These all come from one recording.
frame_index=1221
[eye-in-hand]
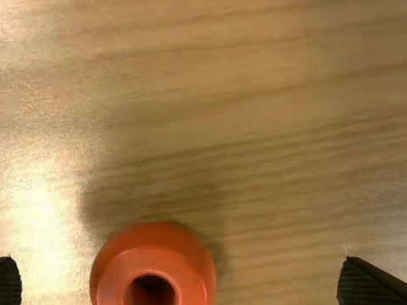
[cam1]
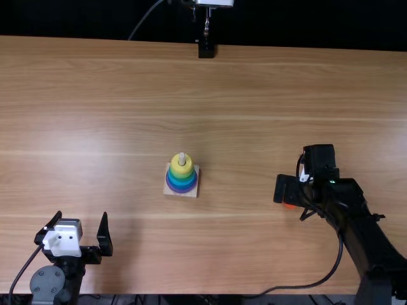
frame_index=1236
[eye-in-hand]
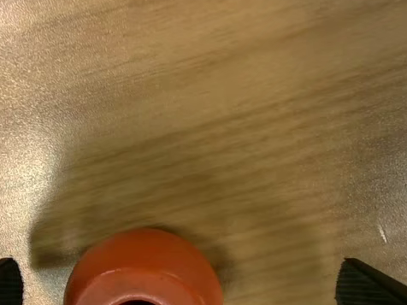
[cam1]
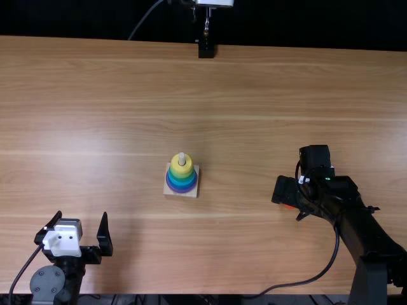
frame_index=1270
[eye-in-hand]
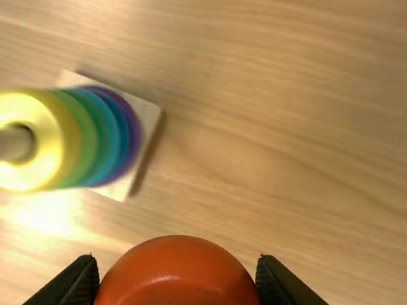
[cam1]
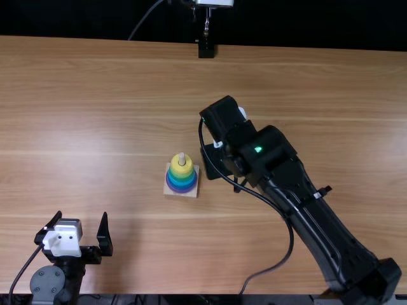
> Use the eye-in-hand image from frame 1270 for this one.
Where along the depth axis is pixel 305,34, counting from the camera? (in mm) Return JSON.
{"estimate_mm": 277}
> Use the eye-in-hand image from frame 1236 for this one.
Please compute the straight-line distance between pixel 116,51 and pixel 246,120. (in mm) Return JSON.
{"estimate_mm": 40}
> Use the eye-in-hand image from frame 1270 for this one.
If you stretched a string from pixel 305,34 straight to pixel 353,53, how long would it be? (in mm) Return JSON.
{"estimate_mm": 42}
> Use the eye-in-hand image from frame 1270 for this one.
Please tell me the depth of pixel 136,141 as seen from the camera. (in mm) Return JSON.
{"estimate_mm": 246}
